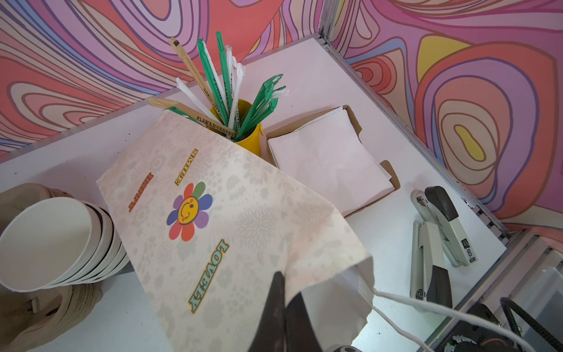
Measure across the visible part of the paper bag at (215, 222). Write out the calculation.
Real span ≈ 14.3 cm
Edges: (140, 280), (282, 172)
Span in pixels = √((282 - 140)² + (280 - 172)²) = 178 px
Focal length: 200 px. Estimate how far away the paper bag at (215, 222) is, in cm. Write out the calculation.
Distance from the camera = focal length × real span / span in pixels = 200 × 14.3 / 178 = 16.1 cm
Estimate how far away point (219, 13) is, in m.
0.470
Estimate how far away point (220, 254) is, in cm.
13.7
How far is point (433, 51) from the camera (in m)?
0.437
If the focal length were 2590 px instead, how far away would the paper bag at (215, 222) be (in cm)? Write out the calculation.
Distance from the camera = focal length × real span / span in pixels = 2590 × 14.3 / 178 = 208.1 cm
